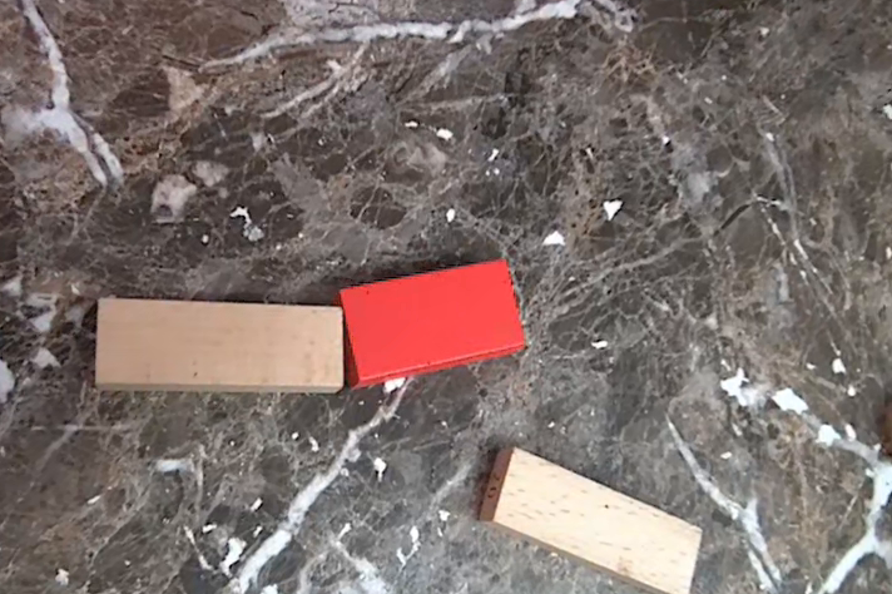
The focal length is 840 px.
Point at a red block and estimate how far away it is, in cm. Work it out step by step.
Position in the image: (421, 323)
Endpoints: (346, 339), (517, 306)
Size in the image = √((517 − 346)² + (339 − 306)²) = 174 px
True size ≈ 6.0 cm
Distance = focal length × true size / size in the image = 840 × 6.0 / 174 = 29.0 cm
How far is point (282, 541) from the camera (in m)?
0.270
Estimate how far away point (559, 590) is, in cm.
29.2
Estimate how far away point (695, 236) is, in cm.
33.2
